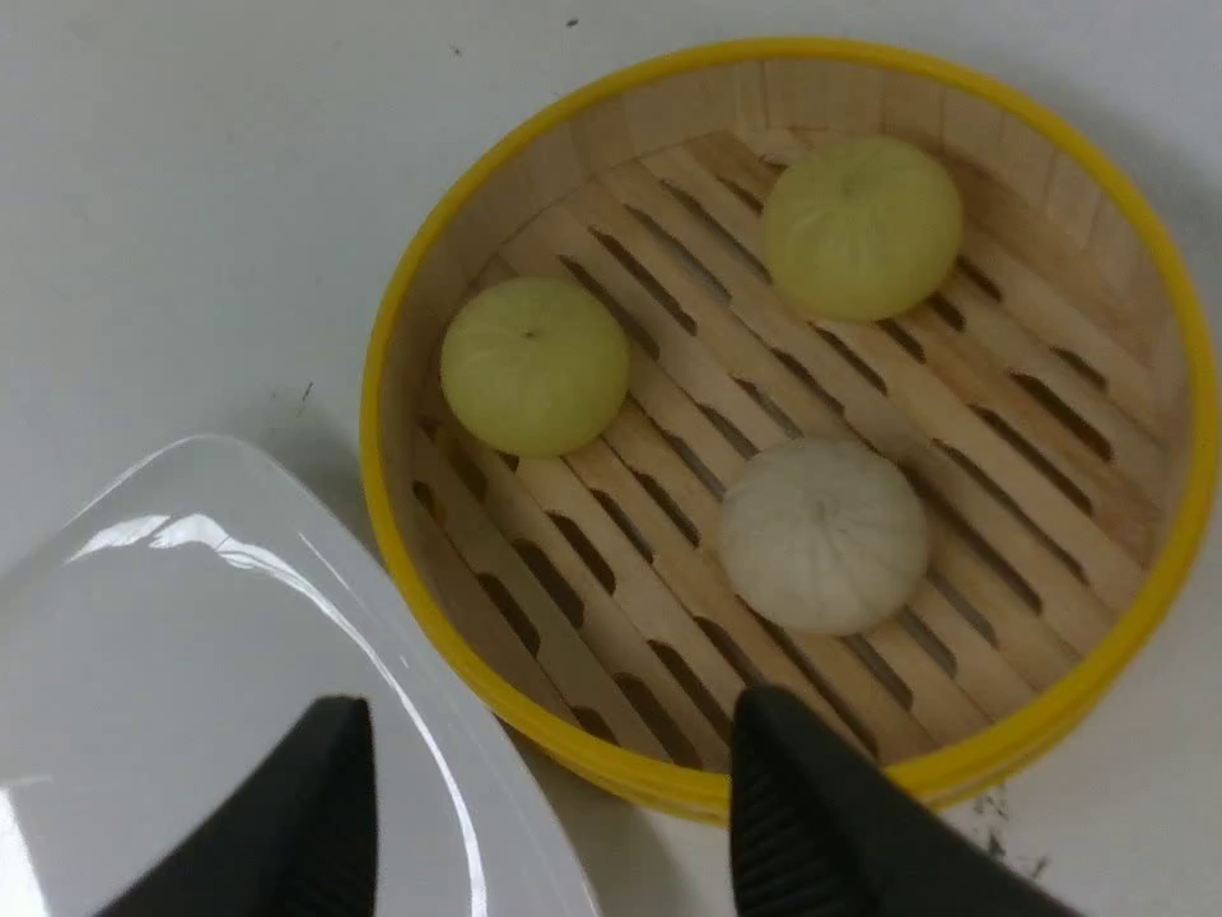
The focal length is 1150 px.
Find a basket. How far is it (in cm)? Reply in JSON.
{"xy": [1030, 392], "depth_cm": 32.8}
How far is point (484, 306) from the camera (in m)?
0.343
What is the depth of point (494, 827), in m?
0.327
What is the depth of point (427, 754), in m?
0.345
